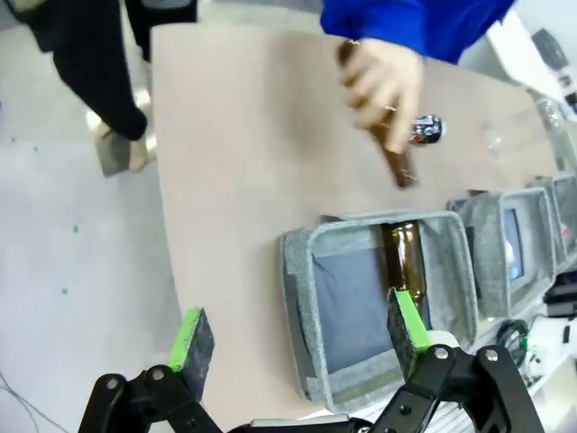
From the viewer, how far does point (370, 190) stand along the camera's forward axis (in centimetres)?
49.6

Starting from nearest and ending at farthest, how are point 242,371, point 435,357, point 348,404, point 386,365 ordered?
point 435,357
point 348,404
point 242,371
point 386,365

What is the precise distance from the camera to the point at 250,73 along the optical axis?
462mm

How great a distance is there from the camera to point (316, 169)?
0.468m

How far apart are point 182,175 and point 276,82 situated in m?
0.210

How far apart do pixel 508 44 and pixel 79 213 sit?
72.23 inches

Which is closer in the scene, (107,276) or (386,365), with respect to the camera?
(386,365)

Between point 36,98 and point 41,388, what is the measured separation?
48.39 inches

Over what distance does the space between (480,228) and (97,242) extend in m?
1.227

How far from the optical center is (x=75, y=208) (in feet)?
3.596

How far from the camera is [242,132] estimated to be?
0.437 m

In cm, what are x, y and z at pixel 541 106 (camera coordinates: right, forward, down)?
(53.7, 51.7, -24.4)

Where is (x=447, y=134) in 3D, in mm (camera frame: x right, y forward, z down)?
(328, 608, -179)

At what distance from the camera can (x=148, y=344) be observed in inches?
43.44

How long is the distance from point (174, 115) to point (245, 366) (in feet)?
1.104

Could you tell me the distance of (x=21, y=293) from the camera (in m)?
0.943

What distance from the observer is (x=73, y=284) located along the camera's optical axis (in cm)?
104.1

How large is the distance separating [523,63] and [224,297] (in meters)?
1.403

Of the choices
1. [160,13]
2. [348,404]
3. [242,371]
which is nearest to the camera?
[348,404]

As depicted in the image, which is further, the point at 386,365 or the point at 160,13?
the point at 160,13

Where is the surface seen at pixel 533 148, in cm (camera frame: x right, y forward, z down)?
(74.9, 78.9, -22.4)

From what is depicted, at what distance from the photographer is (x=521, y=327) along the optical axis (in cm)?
76.8
